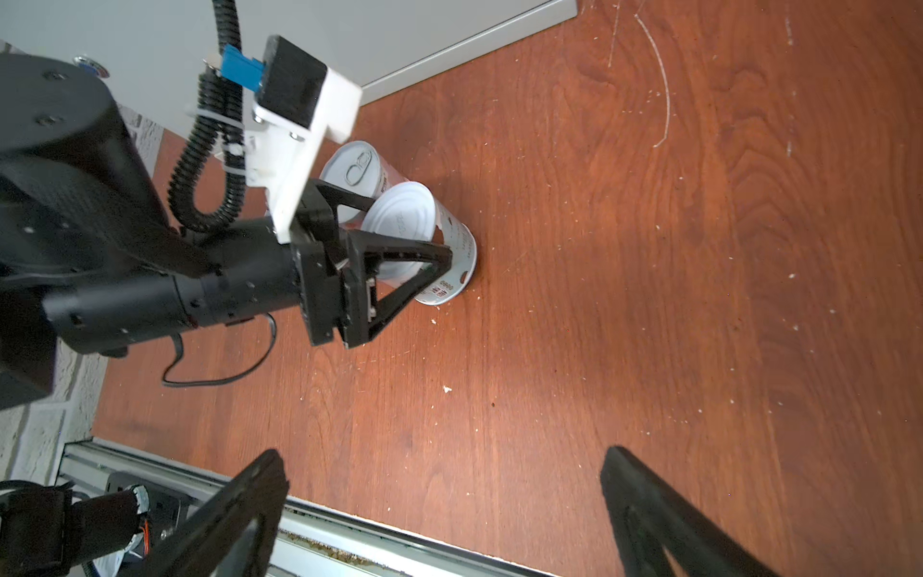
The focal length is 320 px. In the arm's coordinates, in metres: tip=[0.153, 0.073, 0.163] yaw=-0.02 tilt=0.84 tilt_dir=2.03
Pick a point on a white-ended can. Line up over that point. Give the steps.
White-ended can: at (397, 214)
Going straight down, the gripper lands at: (541, 408)
Offset right in the image ≈ -0.084 m
Offset up in the image ≈ 0.132 m
Image right, in the arm's axes = (cos(yaw), sin(yaw)) = (cos(-0.02), sin(-0.02)) = (1.000, -0.020)
Image up, in the arm's axes = (-sin(yaw), cos(yaw)) = (0.020, 1.000)
Move = offset right × image right + offset up × image up = -0.084 × (1.000, -0.020) + 0.132 × (0.020, 1.000) = (-0.081, 0.134) m
Target = tip + move = (0.153, 0.073) + (-0.081, 0.134) = (0.072, 0.207) m
Distance to move = √((-0.081)² + 0.134²) = 0.157 m
Lined up before the move (within 0.02 m)? 0.157 ≥ 0.02, so no
